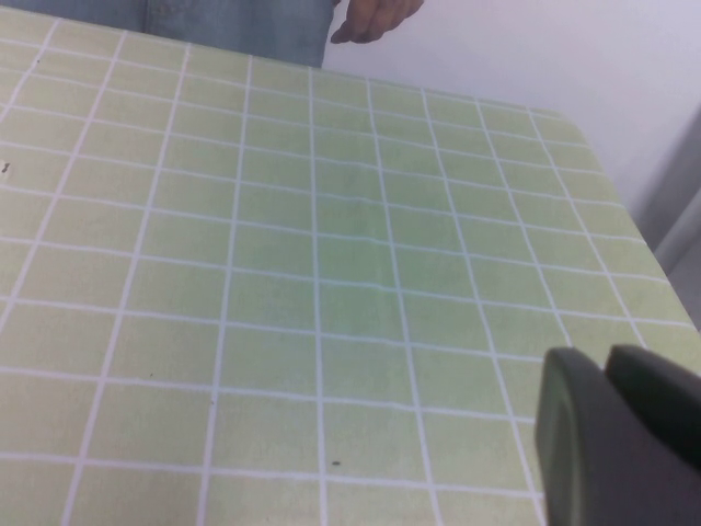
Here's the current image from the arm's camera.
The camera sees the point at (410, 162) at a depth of 24 in.
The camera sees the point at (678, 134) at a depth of 40 in.
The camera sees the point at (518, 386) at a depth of 17 in.
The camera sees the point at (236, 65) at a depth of 26 in.
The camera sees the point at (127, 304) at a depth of 16 in.
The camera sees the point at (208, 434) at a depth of 14 in.
